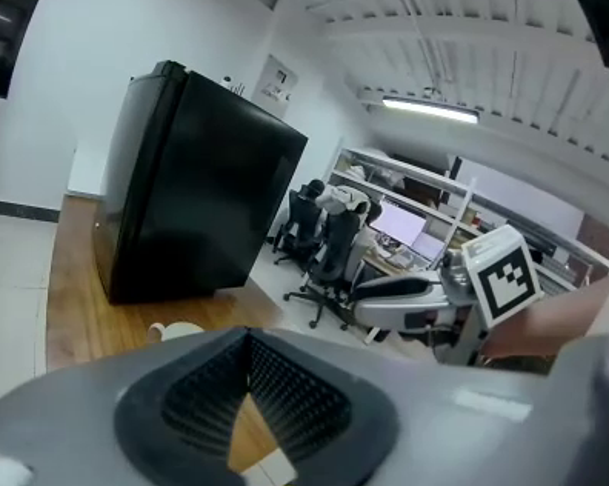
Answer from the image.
depth reading for the cup at (179, 328) (cm) = 33
pixel (77, 188) depth (from camera) (cm) = 62
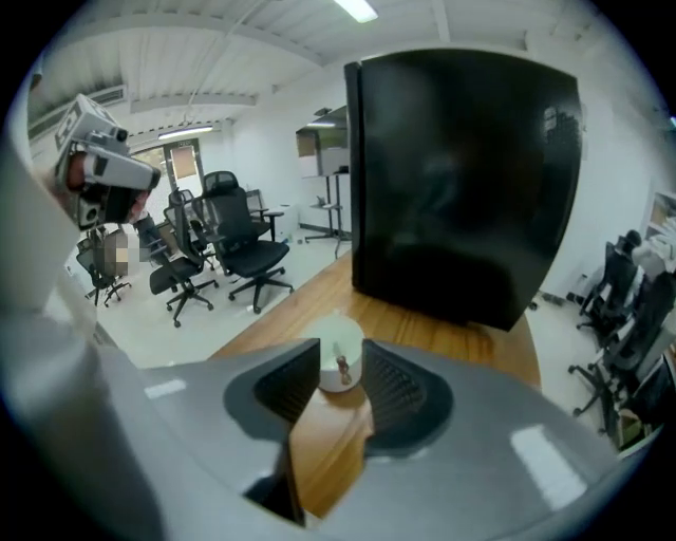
depth reading for pixel (210, 175) (cm) = 101
the spoon at (342, 367) depth (from camera) (cm) = 13
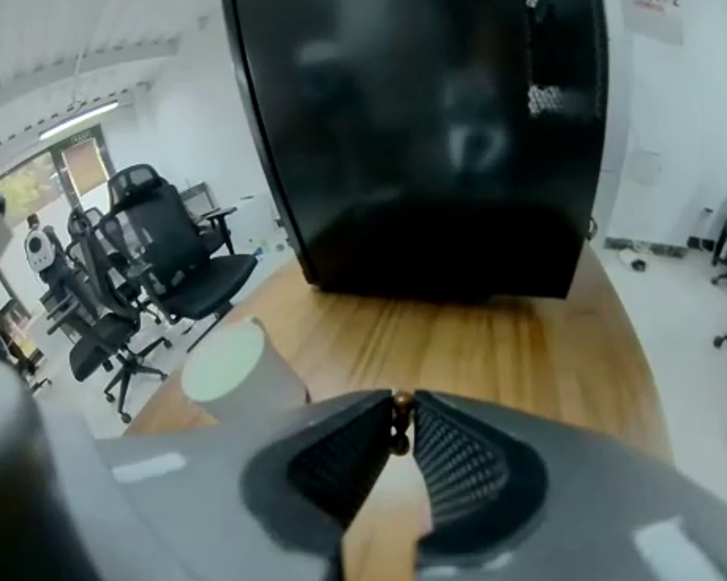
depth reading for pixel (568, 187) (cm) = 15
pixel (252, 90) depth (from camera) (cm) = 21
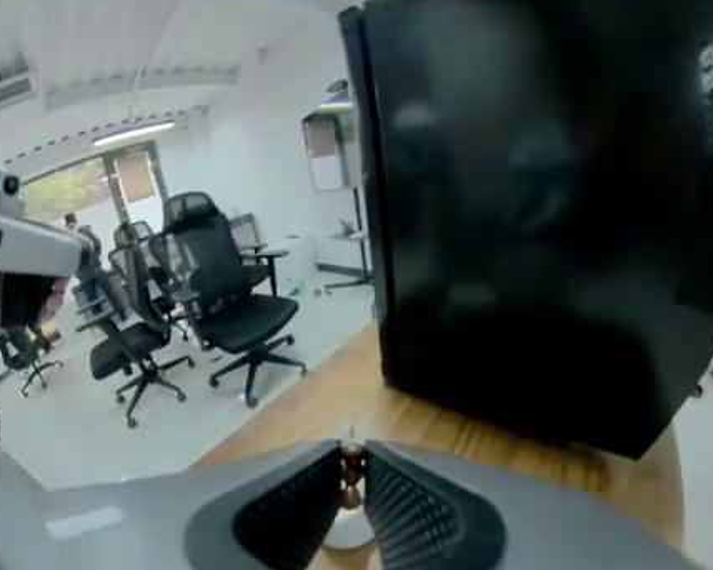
depth reading for pixel (575, 294) (cm) = 18
pixel (455, 295) depth (from camera) (cm) = 25
